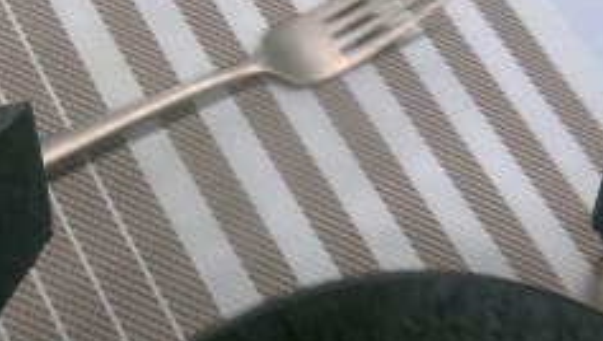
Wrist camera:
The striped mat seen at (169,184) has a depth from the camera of 16 cm.
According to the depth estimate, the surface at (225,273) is 15 cm from the camera.
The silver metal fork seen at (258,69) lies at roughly 17 cm from the camera.
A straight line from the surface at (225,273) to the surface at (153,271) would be 2 cm long.
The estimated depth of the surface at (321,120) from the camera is 17 cm.
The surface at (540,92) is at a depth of 18 cm.
